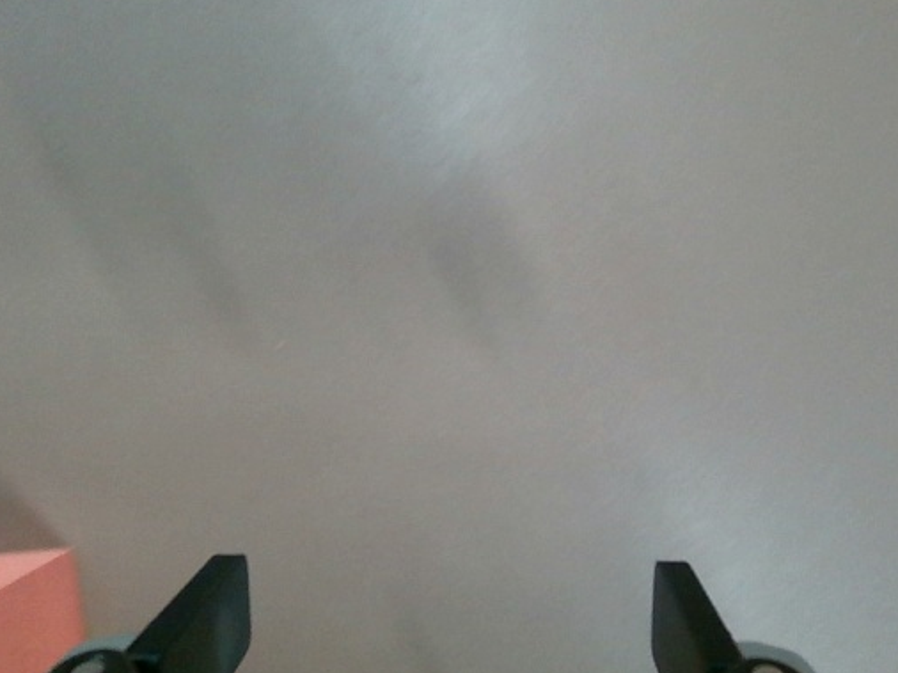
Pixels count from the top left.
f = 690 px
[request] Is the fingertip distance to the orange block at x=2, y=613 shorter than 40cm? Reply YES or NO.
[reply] YES.
